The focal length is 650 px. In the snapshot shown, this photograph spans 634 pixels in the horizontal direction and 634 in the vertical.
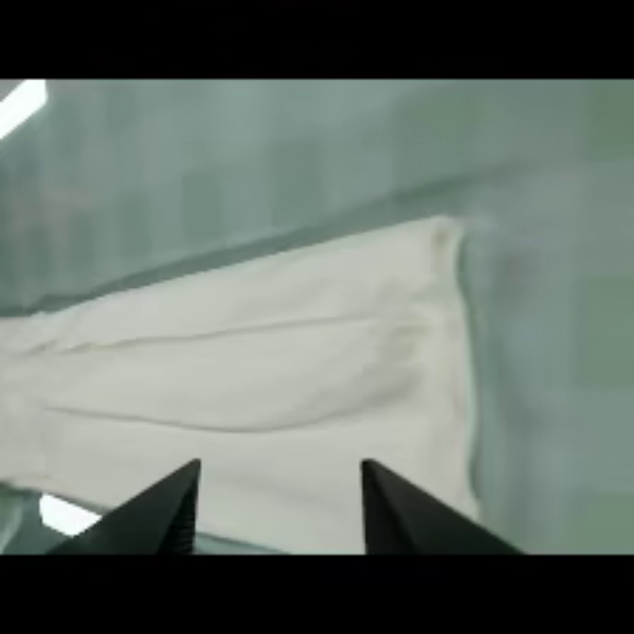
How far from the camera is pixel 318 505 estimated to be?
1.171 feet

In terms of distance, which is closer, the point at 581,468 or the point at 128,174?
the point at 581,468

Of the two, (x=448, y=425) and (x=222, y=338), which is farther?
(x=222, y=338)

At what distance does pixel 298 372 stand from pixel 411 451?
0.077m

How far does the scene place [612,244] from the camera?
220 millimetres

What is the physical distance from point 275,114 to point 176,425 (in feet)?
0.738

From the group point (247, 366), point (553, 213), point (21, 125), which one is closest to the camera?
point (553, 213)

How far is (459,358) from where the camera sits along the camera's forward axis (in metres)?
0.273

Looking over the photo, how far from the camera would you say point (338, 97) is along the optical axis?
0.943 feet

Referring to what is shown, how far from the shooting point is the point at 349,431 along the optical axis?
1.076 feet

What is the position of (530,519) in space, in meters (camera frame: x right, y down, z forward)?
(0.105, 0.069, 0.267)

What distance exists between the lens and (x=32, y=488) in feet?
2.201

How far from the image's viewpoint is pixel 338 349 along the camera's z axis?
32.2 cm

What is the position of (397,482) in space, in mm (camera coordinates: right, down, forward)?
(33, 35, 175)

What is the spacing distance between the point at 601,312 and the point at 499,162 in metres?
0.066

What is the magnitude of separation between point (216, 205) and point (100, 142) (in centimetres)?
13.0

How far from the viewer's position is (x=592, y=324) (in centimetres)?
23.2

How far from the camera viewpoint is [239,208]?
1.162 ft

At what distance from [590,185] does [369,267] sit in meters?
0.100

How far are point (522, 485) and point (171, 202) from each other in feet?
0.846

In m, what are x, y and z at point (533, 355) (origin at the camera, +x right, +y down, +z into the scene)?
(0.100, 0.001, 0.251)

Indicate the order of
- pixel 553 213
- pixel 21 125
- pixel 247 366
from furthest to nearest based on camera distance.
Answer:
pixel 21 125 → pixel 247 366 → pixel 553 213

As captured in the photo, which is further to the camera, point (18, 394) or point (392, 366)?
point (18, 394)
